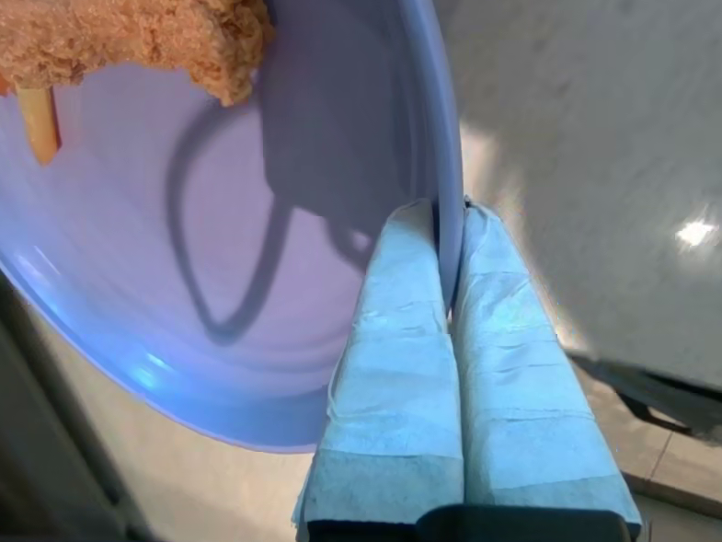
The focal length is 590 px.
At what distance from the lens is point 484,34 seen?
171 millimetres

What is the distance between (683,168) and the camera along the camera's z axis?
171 millimetres

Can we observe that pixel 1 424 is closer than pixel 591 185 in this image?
No

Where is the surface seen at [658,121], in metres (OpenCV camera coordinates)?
(0.086, -0.043, 0.166)

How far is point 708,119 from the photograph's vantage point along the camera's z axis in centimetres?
16.0

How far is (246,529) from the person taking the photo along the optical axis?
0.46 m

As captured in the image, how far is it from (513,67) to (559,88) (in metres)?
0.01

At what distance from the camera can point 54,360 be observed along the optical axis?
373mm

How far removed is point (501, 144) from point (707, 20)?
2.61 inches

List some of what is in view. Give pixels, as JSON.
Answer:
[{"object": "plate", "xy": [179, 291]}]

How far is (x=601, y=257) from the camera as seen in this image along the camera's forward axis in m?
0.20

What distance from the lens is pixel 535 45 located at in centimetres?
16.7

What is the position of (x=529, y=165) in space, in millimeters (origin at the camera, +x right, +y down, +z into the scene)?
(55, -35, 190)

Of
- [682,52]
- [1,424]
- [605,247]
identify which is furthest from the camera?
[1,424]

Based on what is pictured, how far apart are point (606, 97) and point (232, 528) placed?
0.43 meters

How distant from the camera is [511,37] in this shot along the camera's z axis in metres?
0.17

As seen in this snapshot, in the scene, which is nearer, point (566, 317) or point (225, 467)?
point (566, 317)
